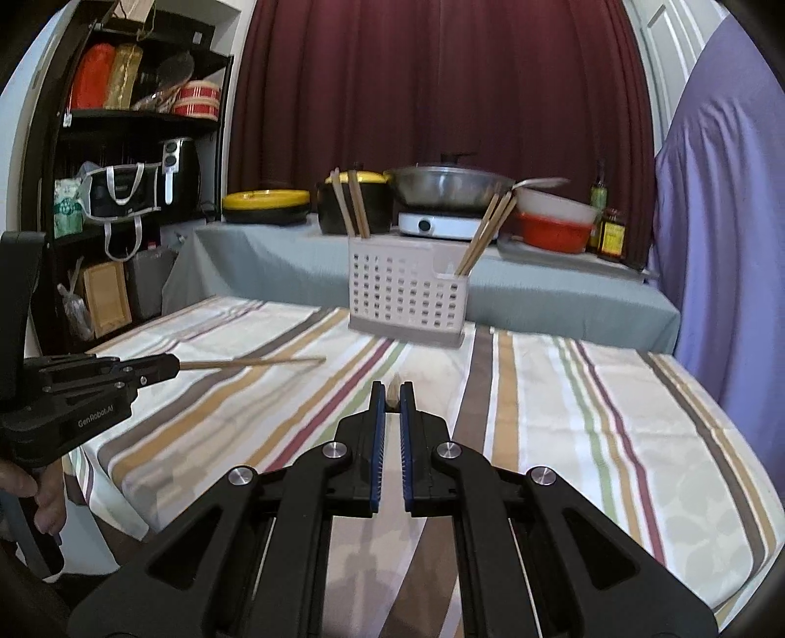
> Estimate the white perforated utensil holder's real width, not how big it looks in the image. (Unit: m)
0.183 m
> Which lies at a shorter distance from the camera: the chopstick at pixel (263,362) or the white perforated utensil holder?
the chopstick
